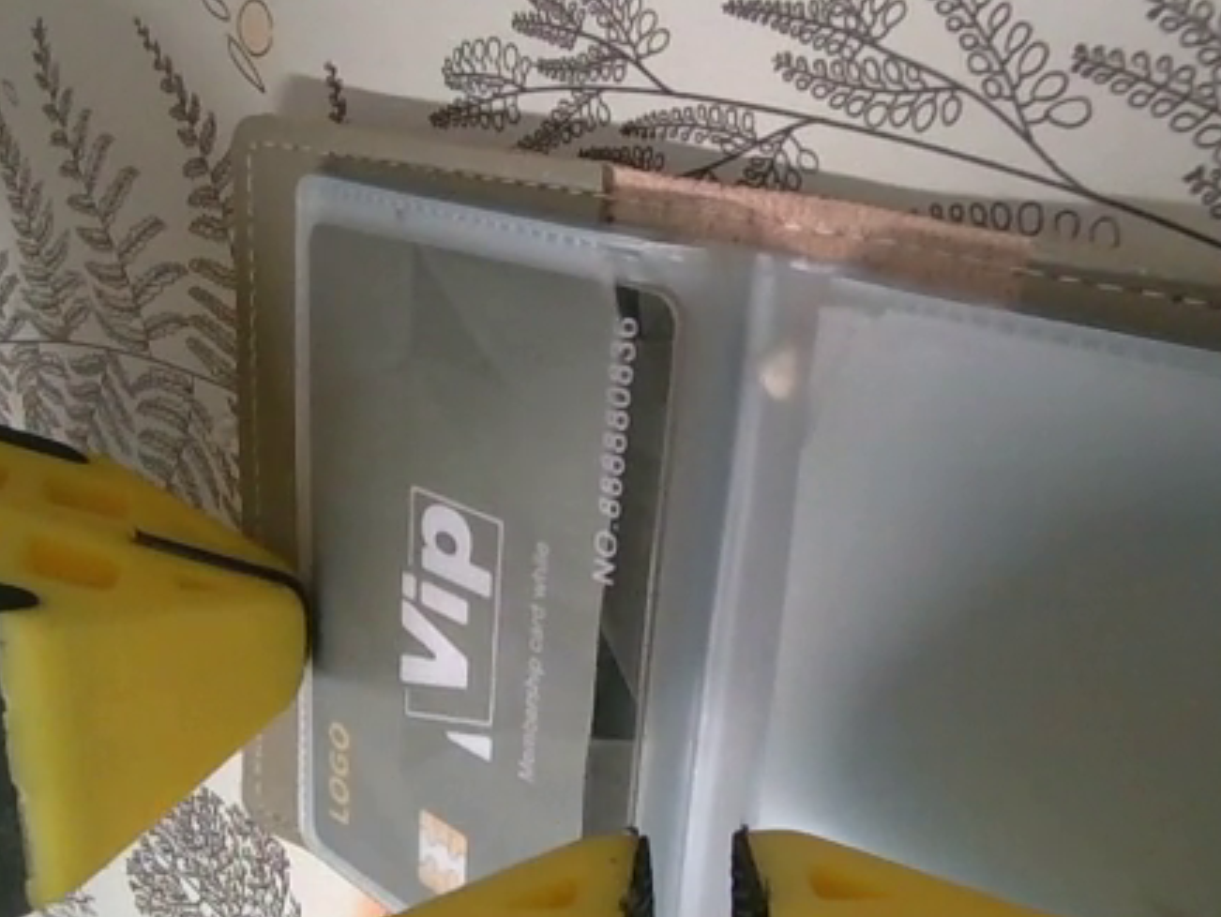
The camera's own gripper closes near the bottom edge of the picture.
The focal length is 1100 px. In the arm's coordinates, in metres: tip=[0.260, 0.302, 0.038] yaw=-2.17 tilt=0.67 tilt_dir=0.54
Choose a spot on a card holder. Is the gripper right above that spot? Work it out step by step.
Card holder: at (1123, 274)
Going straight down, the gripper lands at: (789, 806)
Offset right in the picture ≈ 0.027 m
Offset up in the picture ≈ 0.050 m
Picture right, in the arm's axes = (cos(yaw), sin(yaw)) = (cos(-2.17), sin(-2.17)) = (-0.564, -0.826)
Picture up, in the arm's axes = (-sin(yaw), cos(yaw)) = (0.826, -0.564)
Move = offset right × picture right + offset up × picture up = 0.027 × (-0.564, -0.826) + 0.050 × (0.826, -0.564) = (0.026, -0.051) m
Target = tip + move = (0.260, 0.302) + (0.026, -0.051) = (0.286, 0.251) m
Distance to move = √(0.026² + (-0.051)²) = 0.057 m
Lined up (within 0.02 m)? 0.057 ≥ 0.02, so no
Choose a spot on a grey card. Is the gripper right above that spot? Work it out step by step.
Grey card: at (474, 566)
Going straight down, the gripper lands at: (789, 806)
Offset right in the picture ≈ -0.039 m
Offset up in the picture ≈ 0.018 m
Picture right, in the arm's axes = (cos(yaw), sin(yaw)) = (cos(-2.17), sin(-2.17)) = (-0.564, -0.826)
Picture up, in the arm's axes = (-sin(yaw), cos(yaw)) = (0.826, -0.564)
Move = offset right × picture right + offset up × picture up = -0.039 × (-0.564, -0.826) + 0.018 × (0.826, -0.564) = (0.037, 0.022) m
Target = tip + move = (0.260, 0.302) + (0.037, 0.022) = (0.297, 0.324) m
Distance to move = √(0.037² + 0.022²) = 0.043 m
Lined up (within 0.02 m)? 0.043 ≥ 0.02, so no
